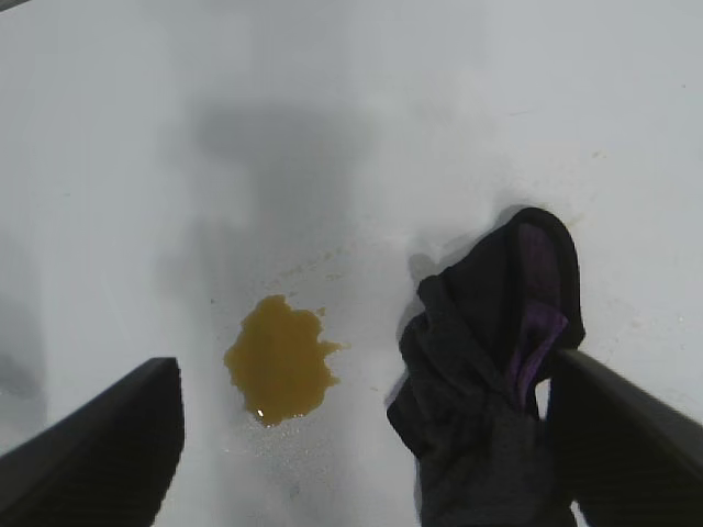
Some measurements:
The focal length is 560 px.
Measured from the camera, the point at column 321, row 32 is 30.0 cm away.
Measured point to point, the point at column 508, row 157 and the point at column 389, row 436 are 14.4 cm apart.
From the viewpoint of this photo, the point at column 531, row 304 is 23.3 cm away.
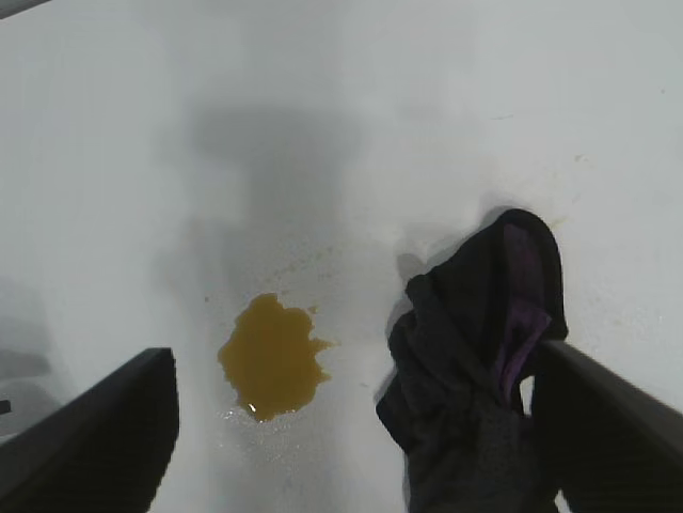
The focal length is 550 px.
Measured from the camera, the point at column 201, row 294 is 31.8 cm away.
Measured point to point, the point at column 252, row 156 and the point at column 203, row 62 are 6.9 cm apart.
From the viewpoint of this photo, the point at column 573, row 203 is 24.6 cm away.
